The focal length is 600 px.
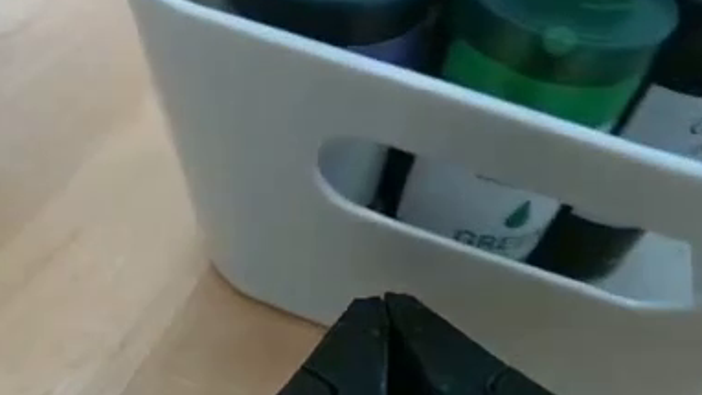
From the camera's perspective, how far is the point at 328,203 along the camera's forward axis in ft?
0.318

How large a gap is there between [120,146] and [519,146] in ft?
0.419

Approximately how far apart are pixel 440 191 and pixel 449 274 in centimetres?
1.4

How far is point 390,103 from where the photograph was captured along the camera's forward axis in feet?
0.242

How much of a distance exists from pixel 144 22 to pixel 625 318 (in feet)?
0.283

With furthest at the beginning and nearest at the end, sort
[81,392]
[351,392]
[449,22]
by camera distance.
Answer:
[81,392] → [449,22] → [351,392]

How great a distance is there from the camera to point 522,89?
87mm

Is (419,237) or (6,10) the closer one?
(419,237)

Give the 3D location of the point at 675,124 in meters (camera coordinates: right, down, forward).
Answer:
(0.057, -0.013, 0.107)

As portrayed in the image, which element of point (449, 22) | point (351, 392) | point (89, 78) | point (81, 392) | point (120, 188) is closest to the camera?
point (351, 392)

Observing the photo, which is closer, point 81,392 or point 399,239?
point 399,239

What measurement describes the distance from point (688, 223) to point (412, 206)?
0.046m

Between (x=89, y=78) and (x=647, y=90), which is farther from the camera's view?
(x=89, y=78)

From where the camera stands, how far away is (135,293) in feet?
0.457

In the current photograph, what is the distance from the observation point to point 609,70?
85mm

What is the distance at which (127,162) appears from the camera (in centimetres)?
16.4

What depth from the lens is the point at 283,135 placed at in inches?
3.40

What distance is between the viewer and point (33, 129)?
166mm

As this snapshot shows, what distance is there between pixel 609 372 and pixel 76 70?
16.9 cm

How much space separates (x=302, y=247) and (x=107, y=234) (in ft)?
0.210

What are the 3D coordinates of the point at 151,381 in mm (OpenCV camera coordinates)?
(-43, 40, 127)

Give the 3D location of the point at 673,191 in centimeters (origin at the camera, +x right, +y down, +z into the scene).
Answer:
(3.7, -0.1, 7.1)

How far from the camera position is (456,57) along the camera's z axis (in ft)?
0.297
